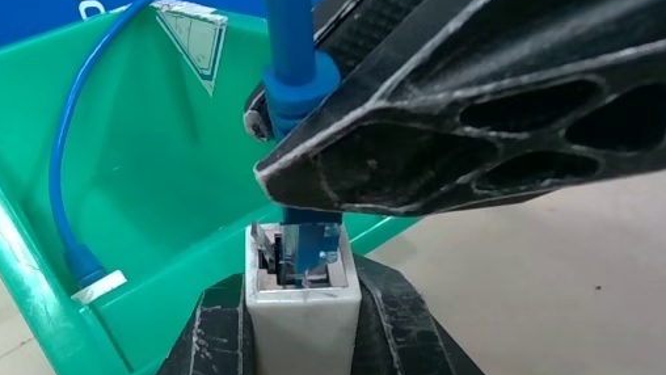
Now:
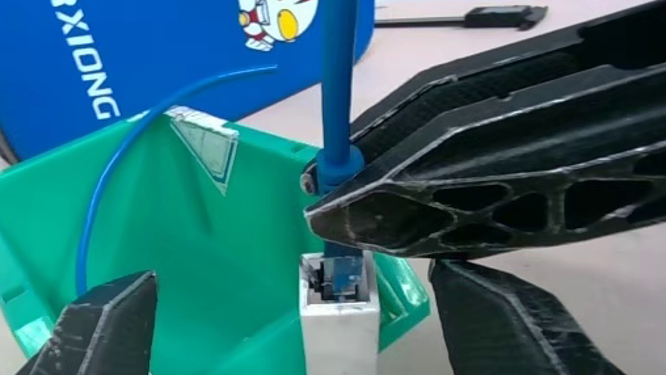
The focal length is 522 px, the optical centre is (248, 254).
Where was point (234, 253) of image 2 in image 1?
[219, 161]
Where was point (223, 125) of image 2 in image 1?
[211, 12]
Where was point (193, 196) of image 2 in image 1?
[179, 98]
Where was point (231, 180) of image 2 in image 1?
[218, 76]
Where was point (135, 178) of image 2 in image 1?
[117, 78]
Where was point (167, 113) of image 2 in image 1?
[152, 4]
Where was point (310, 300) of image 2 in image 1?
moved
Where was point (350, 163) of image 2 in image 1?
moved
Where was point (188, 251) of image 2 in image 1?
[172, 160]
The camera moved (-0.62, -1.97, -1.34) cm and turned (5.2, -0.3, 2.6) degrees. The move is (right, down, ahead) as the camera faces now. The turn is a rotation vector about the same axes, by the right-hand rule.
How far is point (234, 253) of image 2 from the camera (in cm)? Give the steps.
In image 1: (219, 161)
Lens distortion: small
Corrected for the turn = (219, 161) rotated by (-5.2, 0.3, -2.6) degrees = (219, 211)
Disparity in y = 211 - 253 = -42 px
Pixels from centre = 211 - 254 = -43 px
Depth = (focal length * move down - pixels from centre * move ahead) / disparity = (522 * (-1.97) - (-43) * (-1.34)) / (-42) = (-1028.34 - 57.62) / (-42) = -1085.96 / (-42) = 25.9 cm
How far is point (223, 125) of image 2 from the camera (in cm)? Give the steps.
In image 1: (211, 12)
Lens distortion: small
Corrected for the turn = (211, 12) rotated by (-5.2, 0.3, -2.6) degrees = (206, 69)
Disparity in y = 69 - 125 = -56 px
Pixels from centre = 69 - 254 = -185 px
Depth = (focal length * move down - pixels from centre * move ahead) / disparity = (522 * (-1.97) - (-185) * (-1.34)) / (-56) = (-1028.34 - 247.9) / (-56) = -1276.24 / (-56) = 22.8 cm
